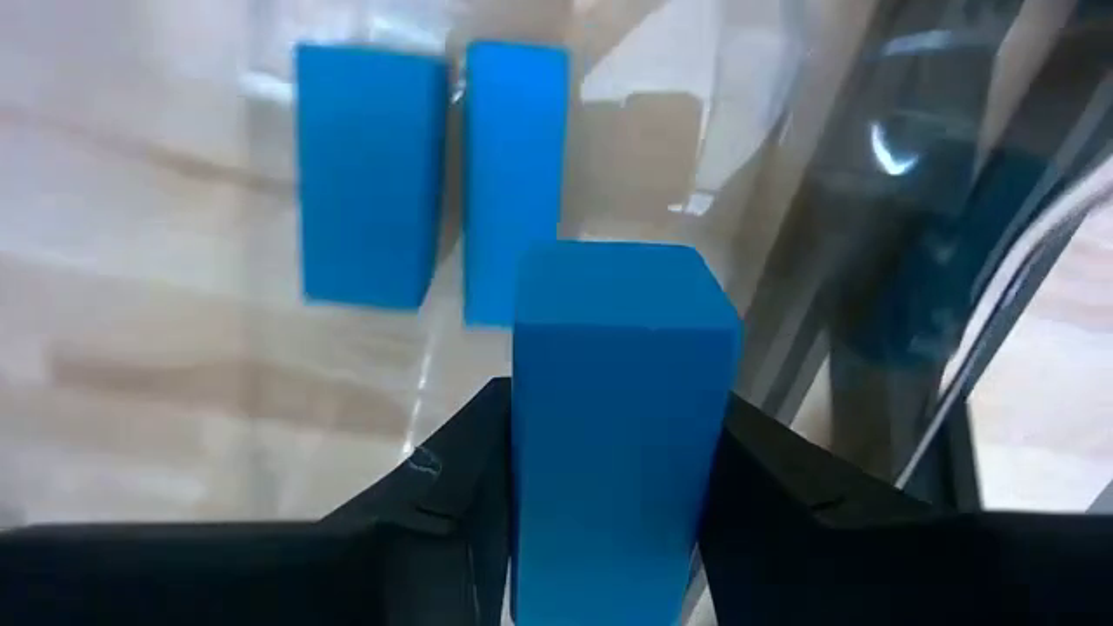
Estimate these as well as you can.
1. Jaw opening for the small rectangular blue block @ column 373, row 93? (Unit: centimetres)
3.4
